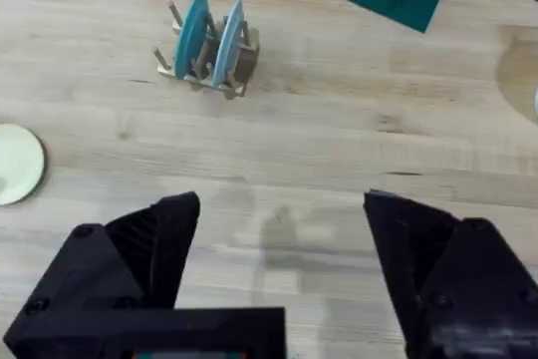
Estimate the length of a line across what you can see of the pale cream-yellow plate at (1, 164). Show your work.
Real size ~ 11.7 cm
Edges: (3, 124), (3, 204)
Apparent size = 204 - 124 = 80 px
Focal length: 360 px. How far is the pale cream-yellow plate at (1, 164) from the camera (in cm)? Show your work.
Depth = focal length * real size / apparent size = 360 * 11.7 / 80 = 52.6 cm
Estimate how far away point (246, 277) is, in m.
0.50
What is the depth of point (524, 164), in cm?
51.4
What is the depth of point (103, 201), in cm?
51.2
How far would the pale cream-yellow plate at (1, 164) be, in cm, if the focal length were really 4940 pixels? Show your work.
Depth = focal length * real size / apparent size = 4940 * 11.7 / 80 = 722.5 cm
